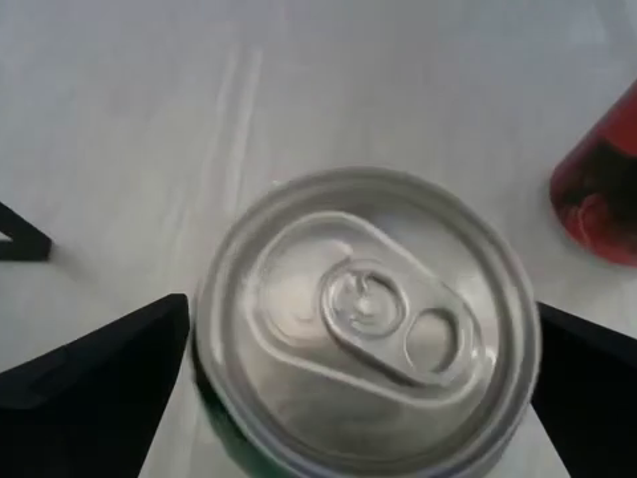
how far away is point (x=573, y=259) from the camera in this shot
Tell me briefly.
Point (x=573, y=259) sits about 0.207 m away.
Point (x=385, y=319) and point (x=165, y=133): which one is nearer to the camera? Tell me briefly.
That would be point (x=385, y=319).
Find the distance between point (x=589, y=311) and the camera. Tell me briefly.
Depth: 0.196 m.
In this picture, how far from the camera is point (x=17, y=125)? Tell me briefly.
0.233 m or so.
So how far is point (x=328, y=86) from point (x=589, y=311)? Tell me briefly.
I'd say 0.174 m.
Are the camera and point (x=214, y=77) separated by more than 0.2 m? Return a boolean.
True
